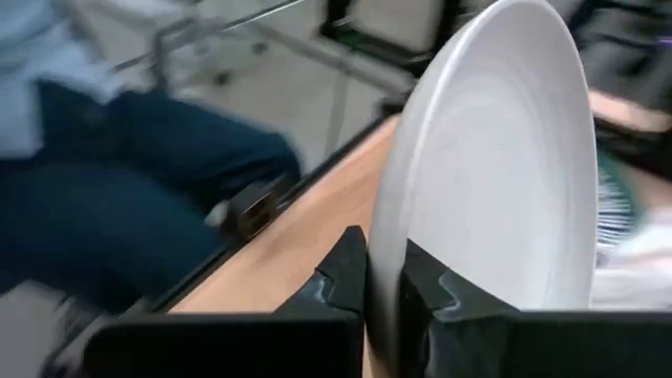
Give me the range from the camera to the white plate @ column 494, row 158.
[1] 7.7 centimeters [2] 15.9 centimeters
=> [2] 15.9 centimeters
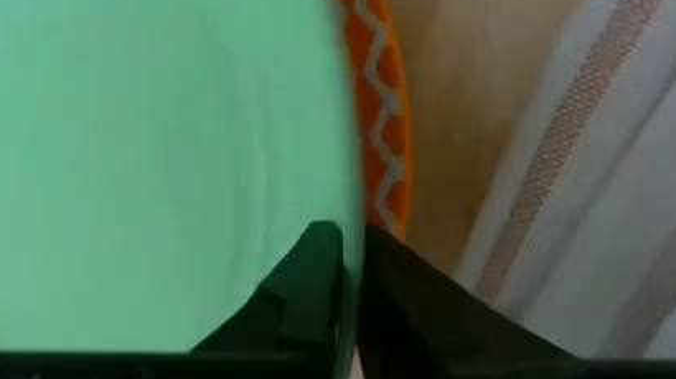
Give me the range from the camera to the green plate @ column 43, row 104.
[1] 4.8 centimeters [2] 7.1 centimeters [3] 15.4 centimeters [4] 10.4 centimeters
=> [3] 15.4 centimeters
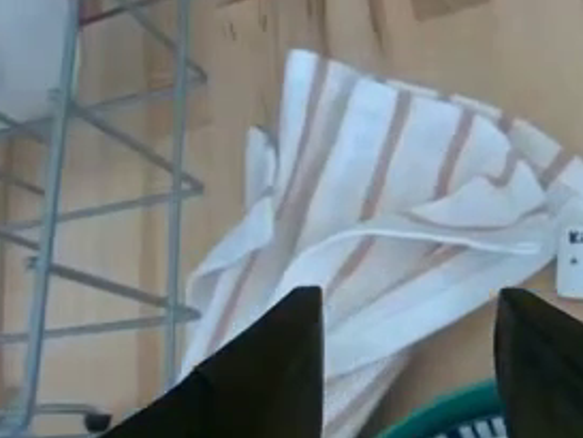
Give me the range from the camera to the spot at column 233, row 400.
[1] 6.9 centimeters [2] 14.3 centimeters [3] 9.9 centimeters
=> [1] 6.9 centimeters
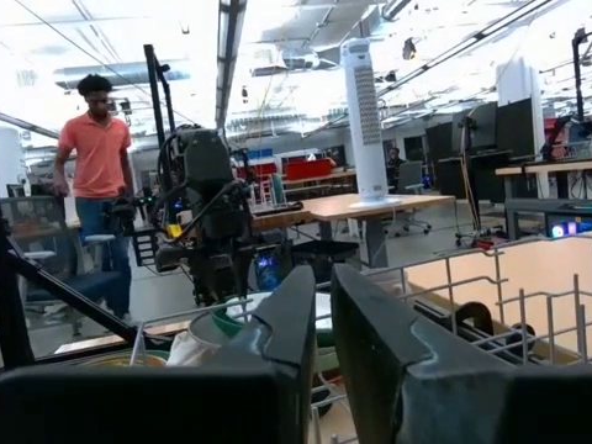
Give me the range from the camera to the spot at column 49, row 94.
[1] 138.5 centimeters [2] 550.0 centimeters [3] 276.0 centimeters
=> [2] 550.0 centimeters
